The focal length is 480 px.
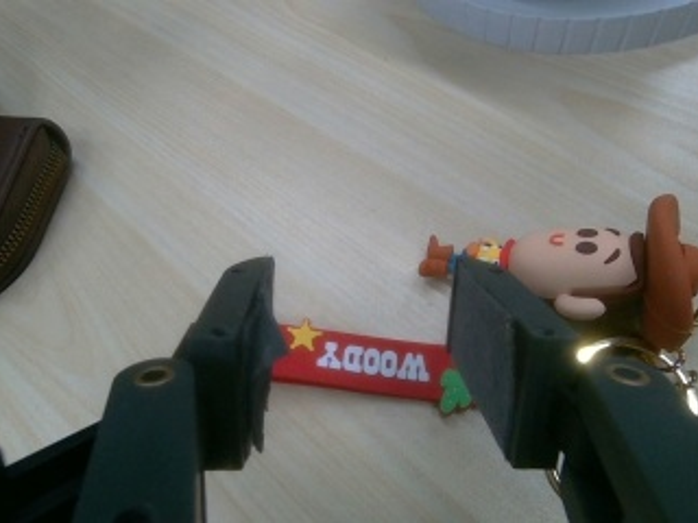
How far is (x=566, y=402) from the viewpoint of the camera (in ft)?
0.235

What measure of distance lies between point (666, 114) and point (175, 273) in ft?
0.611

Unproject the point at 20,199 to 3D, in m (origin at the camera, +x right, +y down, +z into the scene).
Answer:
(-0.132, -0.025, 0.181)

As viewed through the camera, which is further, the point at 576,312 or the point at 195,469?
the point at 576,312

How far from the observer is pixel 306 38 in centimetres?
22.3

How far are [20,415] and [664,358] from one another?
0.674 feet

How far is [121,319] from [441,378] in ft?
0.383

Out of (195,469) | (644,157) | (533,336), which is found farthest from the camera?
(644,157)

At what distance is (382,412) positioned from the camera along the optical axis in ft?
0.467

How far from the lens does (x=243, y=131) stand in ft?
0.667

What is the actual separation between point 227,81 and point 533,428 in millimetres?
200

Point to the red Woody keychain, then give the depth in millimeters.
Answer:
[371,362], 141 millimeters

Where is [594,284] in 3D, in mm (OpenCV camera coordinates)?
(63, 6, 126)

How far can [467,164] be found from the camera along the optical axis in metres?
0.177

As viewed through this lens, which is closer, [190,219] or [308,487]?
[308,487]

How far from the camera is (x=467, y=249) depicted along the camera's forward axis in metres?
0.149

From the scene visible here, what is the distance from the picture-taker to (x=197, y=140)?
20.5 cm

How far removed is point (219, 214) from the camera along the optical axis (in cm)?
18.5
